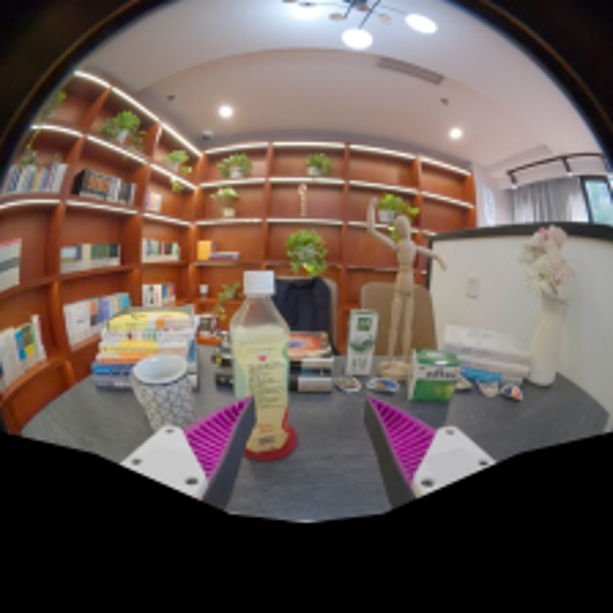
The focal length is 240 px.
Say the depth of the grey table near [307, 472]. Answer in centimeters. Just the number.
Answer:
22.7
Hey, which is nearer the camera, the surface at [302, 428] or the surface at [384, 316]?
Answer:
surface at [302, 428]
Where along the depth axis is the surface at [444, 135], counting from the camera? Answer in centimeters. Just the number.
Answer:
161.7
